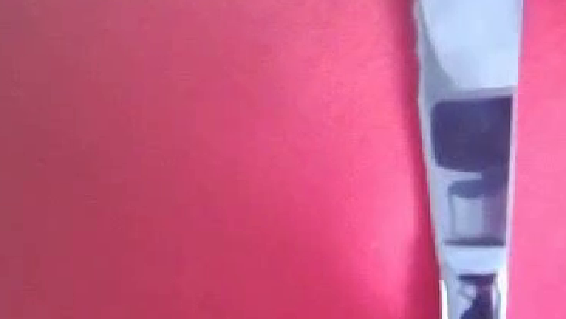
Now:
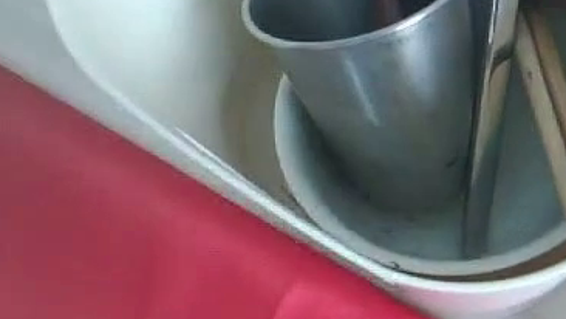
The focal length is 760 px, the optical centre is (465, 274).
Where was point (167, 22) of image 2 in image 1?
out of view
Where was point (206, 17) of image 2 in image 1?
out of view
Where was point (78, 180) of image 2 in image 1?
out of view
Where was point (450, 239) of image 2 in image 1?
out of view
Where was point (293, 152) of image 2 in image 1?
out of view
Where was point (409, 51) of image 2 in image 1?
out of view
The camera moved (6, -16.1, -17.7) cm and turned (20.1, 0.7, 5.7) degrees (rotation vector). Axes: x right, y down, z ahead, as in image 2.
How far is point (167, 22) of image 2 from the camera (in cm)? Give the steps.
Match in image 1: out of view, so can't triangulate
Depth ≈ 25.1 cm
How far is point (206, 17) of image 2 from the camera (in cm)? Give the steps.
Match in image 1: out of view, so can't triangulate
Depth ≈ 27.0 cm
